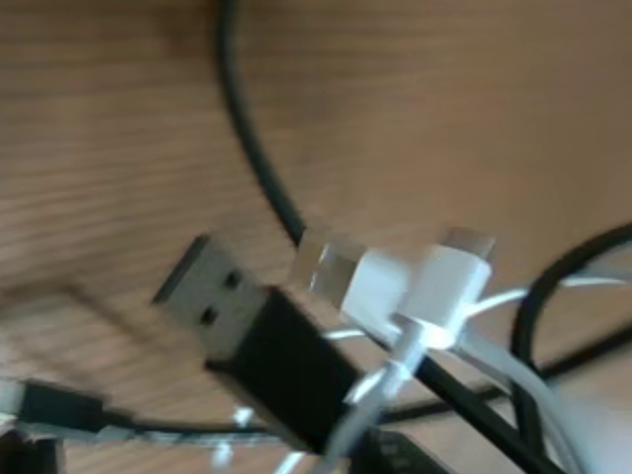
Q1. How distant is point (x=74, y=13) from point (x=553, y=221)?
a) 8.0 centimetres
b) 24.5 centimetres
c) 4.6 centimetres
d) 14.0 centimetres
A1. b

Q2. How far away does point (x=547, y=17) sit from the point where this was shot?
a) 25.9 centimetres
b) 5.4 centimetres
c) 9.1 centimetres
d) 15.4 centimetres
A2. a

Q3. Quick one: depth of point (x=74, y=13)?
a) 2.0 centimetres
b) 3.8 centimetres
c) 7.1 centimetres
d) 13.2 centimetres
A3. d

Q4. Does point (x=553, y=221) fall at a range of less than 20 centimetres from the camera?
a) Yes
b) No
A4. b

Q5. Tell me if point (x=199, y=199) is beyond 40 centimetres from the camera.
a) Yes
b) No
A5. b

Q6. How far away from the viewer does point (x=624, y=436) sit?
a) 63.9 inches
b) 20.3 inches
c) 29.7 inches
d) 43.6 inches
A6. b

